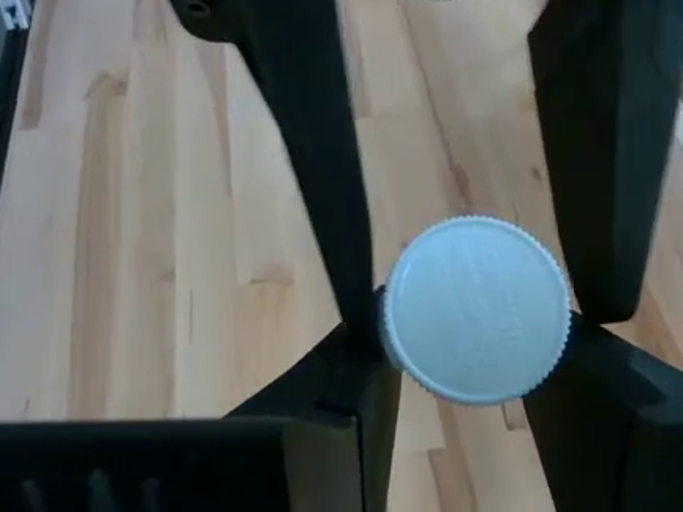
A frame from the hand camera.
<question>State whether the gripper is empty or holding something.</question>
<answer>The gripper is holding something.</answer>
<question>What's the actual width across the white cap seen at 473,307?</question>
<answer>Approximately 25 mm</answer>
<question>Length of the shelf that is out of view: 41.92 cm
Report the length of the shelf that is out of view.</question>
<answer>The shelf that is out of view is 41.92 cm long.</answer>
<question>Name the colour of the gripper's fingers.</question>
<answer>The gripper's fingers are black.</answer>
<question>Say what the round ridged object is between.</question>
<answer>The round ridged object is between the jaws of the gripper.</answer>
